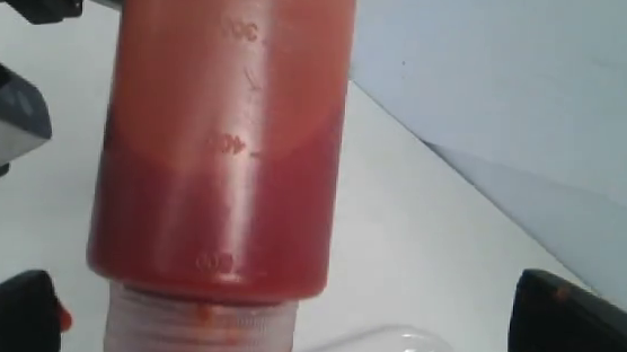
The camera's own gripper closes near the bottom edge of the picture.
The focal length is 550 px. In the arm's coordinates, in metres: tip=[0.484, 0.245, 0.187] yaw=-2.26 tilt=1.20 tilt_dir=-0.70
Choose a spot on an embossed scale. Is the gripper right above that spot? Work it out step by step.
Embossed scale: pixel (224, 143)
Spot straight below the gripper: (282, 338)
Offset right in the image ≈ -0.013 m
Offset up in the image ≈ 0.023 m
Image right, in the arm's axes = (cos(yaw), sin(yaw)) = (cos(-2.26), sin(-2.26)) = (-0.636, -0.772)
Image up, in the arm's axes = (-sin(yaw), cos(yaw)) = (0.772, -0.636)
Move = offset right · image right + offset up · image up = -0.013 · (-0.636, -0.772) + 0.023 · (0.772, -0.636) = (0.026, -0.005) m
Goal = tip + move = (0.484, 0.245) + (0.026, -0.005) = (0.510, 0.240) m
Distance to move = √(0.026² + (-0.005)²) = 0.026 m
Lined up (within 0.02 m)? 0.026 ≥ 0.02, so no
